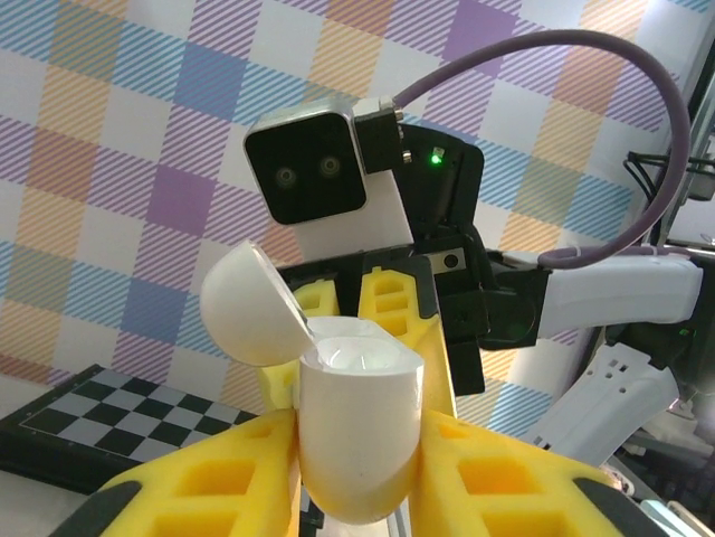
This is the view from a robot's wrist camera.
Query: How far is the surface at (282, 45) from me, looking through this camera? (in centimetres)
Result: It's about 61.8 centimetres away.
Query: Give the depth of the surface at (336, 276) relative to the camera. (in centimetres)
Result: Roughly 18.0 centimetres.
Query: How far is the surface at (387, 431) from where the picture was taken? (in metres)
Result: Its depth is about 0.072 metres.
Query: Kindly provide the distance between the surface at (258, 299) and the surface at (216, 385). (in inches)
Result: Straight line: 26.6 inches.
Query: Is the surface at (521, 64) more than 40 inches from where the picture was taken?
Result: no
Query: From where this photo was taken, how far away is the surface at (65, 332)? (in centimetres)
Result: Its depth is about 67.2 centimetres.
